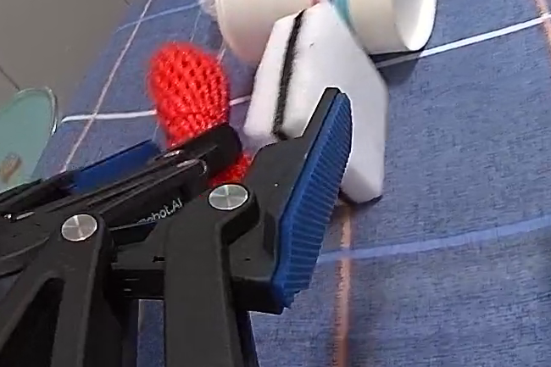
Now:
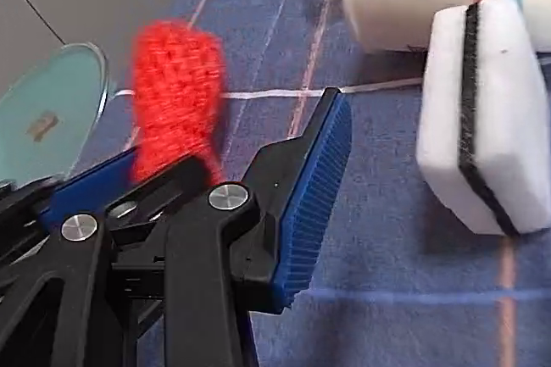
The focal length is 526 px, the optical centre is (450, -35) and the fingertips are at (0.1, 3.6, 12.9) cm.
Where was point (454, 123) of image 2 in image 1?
[272, 105]
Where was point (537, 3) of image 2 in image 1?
[361, 10]
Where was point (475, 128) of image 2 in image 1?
[284, 107]
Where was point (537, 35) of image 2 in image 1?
[368, 38]
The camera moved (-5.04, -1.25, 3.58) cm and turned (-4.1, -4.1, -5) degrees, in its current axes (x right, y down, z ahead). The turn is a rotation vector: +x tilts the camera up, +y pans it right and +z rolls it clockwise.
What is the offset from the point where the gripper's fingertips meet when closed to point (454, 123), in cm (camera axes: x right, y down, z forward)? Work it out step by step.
Match in image 1: (272, 105)
Lens distortion: too large to triangulate
Depth ≈ 13.1 cm
Right of the camera ≈ 0.1 cm
Down from the camera ≈ 4.1 cm
Offset = (right, down, depth) − fingertips = (0.1, 4.1, 13.1) − (0.1, 3.6, 12.9) = (0.0, 0.5, 0.2) cm
Between the fingers? yes
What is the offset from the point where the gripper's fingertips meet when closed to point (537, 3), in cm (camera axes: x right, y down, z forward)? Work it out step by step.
Match in image 1: (361, 10)
Lens distortion: small
With the camera's turn undone = (361, 10) rotated by (4.1, 4.1, 5) degrees = (398, -34)
Parallax in x = 398 − 537 = -139 px
Pixels from centre = 398 − 450 = -52 px
Depth = (focal length × move right − pixels from centre × move ahead) ÷ parallax = (526 × (-5.04) − (-52) × 3.58) ÷ (-139) = (-2651.04 − (-186.16)) ÷ (-139) = -2464.88 ÷ (-139) = 17.7 cm
Right of the camera = (x − centre x) × depth ÷ focal length = (537 − 450) × 17.7 ÷ 526 = 2.9 cm
Down from the camera = (y − centre y) × depth ÷ focal length = (3 − (-35)) × 17.7 ÷ 526 = 1.3 cm
Offset = (right, down, depth) − fingertips = (2.9, 1.3, 17.7) − (0.1, 3.6, 12.9) = (2.8, -2.3, 4.8) cm
Between the fingers? no
